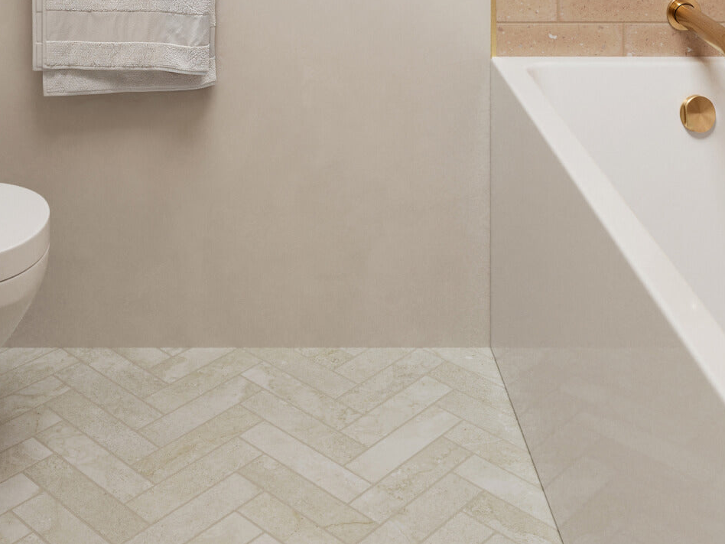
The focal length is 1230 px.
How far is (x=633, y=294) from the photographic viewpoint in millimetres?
1481

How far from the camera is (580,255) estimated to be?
69.0 inches

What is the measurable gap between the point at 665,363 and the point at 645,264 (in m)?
0.16

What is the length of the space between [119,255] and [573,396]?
1.07m

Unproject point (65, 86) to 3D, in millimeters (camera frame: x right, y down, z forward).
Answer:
(-564, -353, 2293)

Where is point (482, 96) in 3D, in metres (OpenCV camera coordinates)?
(0.24, -0.35, 2.45)

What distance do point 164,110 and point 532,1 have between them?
0.75 m

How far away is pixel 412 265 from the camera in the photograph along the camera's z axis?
2.55 meters

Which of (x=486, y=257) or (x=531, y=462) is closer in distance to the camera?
(x=531, y=462)

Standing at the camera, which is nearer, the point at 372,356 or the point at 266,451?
the point at 266,451

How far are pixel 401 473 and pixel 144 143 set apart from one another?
0.85m

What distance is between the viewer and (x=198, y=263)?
251 centimetres

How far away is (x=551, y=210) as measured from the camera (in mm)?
1943

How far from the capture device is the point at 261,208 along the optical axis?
97.8 inches

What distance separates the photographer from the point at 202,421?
7.35 feet

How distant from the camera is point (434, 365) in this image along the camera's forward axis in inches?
99.6

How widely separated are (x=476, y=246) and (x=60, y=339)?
89 cm

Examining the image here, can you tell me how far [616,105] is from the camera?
7.86 feet

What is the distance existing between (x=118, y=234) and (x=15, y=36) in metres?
0.44

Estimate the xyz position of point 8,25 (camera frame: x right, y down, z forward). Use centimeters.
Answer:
(-68, -48, 232)
